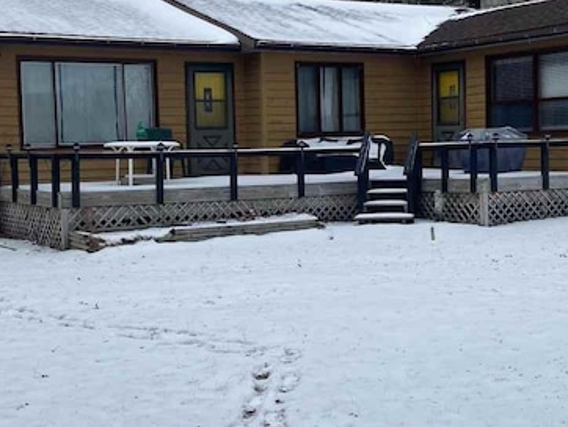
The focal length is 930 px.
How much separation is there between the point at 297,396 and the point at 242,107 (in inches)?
425

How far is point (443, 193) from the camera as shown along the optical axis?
42.9 ft

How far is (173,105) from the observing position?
15.1 m

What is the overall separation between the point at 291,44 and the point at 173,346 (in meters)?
9.05

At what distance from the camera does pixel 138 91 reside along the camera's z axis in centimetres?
1480

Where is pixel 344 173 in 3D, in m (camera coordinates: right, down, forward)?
(0.96, -0.63, 14.70)

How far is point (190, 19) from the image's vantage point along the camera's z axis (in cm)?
1607

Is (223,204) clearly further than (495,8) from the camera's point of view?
No

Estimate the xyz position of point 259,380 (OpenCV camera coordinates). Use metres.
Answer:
(-0.14, 1.01, 5.65)

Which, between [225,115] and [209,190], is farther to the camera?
[225,115]

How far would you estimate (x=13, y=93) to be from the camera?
13818 mm

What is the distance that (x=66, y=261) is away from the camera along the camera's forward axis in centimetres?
1077

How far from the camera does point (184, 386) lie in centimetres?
556

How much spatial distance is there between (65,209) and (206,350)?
5922 millimetres

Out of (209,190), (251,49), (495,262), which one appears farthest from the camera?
(251,49)

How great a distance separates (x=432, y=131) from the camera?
1676 cm

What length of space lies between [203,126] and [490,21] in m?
5.43

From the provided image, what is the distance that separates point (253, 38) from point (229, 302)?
758 cm

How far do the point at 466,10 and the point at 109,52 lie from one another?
8.93 metres

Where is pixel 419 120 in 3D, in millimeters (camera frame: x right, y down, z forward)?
(2468, -1697, 16827)

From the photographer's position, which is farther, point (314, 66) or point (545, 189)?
point (314, 66)

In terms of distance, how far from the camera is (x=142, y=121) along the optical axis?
14857 mm

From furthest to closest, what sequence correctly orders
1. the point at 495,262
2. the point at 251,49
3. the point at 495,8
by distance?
the point at 495,8 > the point at 251,49 > the point at 495,262
